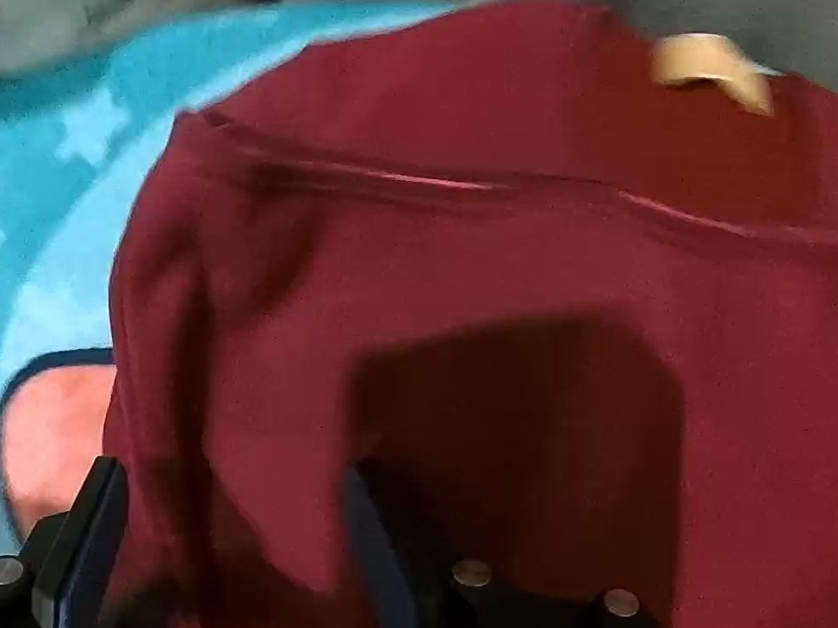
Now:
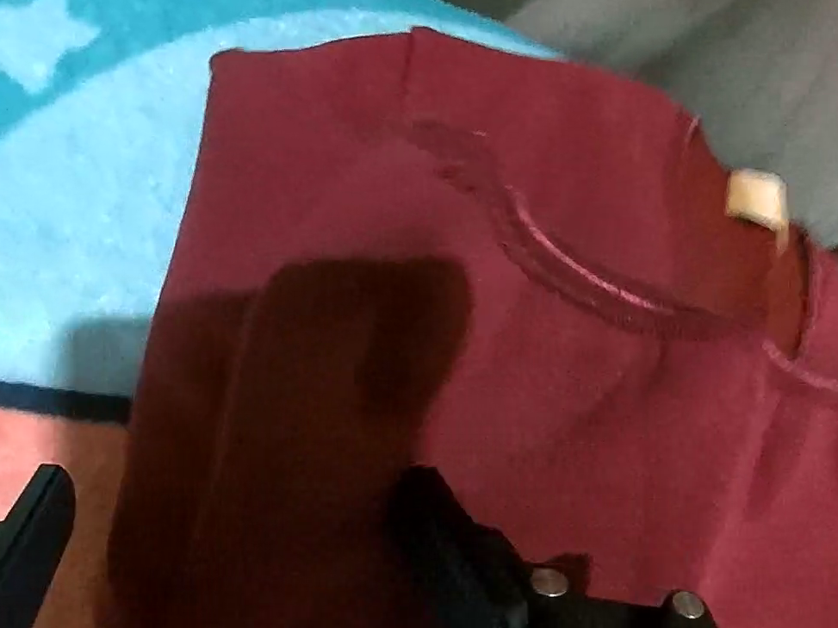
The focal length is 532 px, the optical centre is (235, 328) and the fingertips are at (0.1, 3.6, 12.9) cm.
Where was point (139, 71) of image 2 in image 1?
[154, 134]
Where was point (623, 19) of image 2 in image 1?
out of view
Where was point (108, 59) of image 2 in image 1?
[136, 130]
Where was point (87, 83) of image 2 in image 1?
[125, 151]
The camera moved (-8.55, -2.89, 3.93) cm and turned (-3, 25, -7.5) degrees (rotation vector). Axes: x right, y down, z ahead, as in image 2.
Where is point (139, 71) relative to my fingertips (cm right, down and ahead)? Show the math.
Match in image 1: (154, 134)
Lens distortion: significant, but it mostly cancels in the depth
With the camera's turn undone = (154, 134) rotated by (3, -25, 7.5) degrees = (-87, 36)
Parallax in x = -87 - 139 = -226 px
Pixels from centre = -87 - 235 = -322 px
Depth = (focal length * move right - pixels from centre * move ahead) / parallax = (532 * (-8.55) - (-322) * 3.93) / (-226) = (-4548.6 - (-1265.46)) / (-226) = -3283.14 / (-226) = 14.5 cm
Right of the camera ≈ -2.9 cm
Down from the camera ≈ -7.8 cm
From the fingertips = (right, down, depth) - fingertips = (-2.9, -7.8, 14.5) - (0.1, 3.6, 12.9) = (-3.0, -11.4, 1.6) cm
Is that point where the fingertips would close? no
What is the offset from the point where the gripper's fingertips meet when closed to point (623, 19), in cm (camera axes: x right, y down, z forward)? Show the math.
Match in image 1: out of view, so can't triangulate
Depth by eye ≈ 15.5 cm
Right of the camera ≈ 17.0 cm
Down from the camera ≈ -13.5 cm
From the fingertips = (right, down, depth) - fingertips = (17.0, -13.5, 15.5) - (0.1, 3.6, 12.9) = (16.9, -17.1, 2.6) cm
Is that point where the fingertips would close? no
